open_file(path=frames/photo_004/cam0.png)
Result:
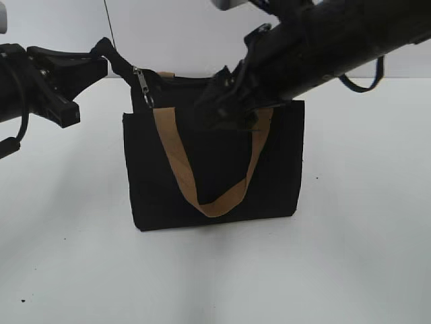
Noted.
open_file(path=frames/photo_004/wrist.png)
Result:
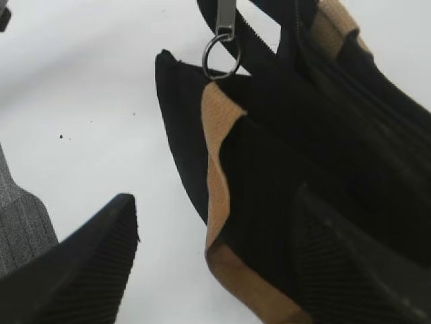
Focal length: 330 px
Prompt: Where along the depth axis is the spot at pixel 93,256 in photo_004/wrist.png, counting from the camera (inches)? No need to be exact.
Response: 3 in

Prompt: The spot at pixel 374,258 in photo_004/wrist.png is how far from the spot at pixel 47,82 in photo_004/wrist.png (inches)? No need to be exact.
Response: 19 in

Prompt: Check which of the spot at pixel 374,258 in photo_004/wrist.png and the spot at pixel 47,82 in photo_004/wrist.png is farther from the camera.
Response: the spot at pixel 47,82 in photo_004/wrist.png

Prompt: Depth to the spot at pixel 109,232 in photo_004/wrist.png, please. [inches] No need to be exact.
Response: 4 in

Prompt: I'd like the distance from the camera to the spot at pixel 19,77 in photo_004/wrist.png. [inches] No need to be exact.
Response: 19 in

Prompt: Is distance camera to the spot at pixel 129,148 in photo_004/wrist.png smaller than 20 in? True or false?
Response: true

